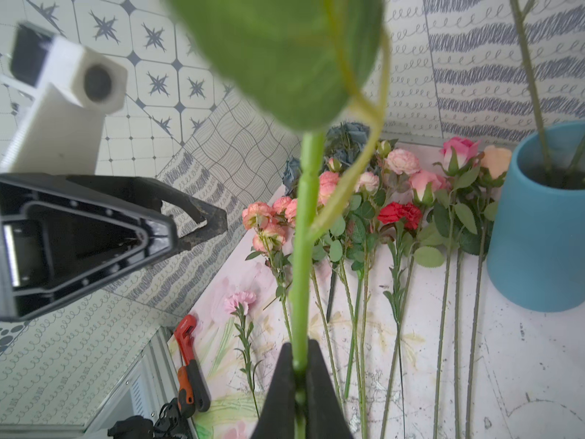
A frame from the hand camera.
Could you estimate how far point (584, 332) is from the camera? Approx. 277 millimetres.
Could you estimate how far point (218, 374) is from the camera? Approx. 516 millimetres.
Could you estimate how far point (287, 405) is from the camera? Approx. 66 millimetres.
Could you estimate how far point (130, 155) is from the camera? Approx. 530 millimetres.
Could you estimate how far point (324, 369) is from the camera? Approx. 78 millimetres.
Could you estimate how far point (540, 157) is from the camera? Approx. 207 millimetres.
